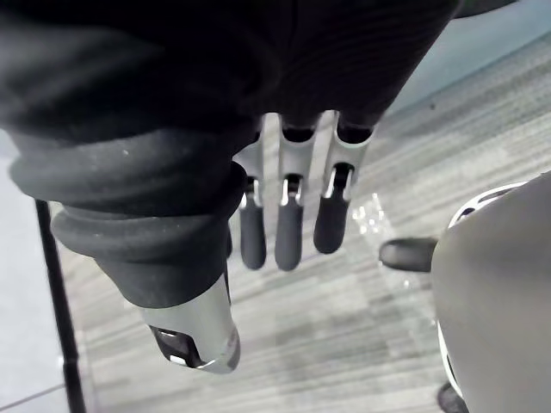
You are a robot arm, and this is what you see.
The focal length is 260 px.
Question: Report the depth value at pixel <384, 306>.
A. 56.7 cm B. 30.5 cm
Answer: A

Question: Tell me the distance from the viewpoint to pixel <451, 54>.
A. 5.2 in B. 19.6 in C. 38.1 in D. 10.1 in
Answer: B

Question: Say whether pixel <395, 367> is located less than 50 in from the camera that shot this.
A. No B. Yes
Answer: B

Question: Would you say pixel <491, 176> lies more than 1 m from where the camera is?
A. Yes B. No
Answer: B

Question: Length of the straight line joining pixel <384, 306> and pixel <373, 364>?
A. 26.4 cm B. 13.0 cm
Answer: B

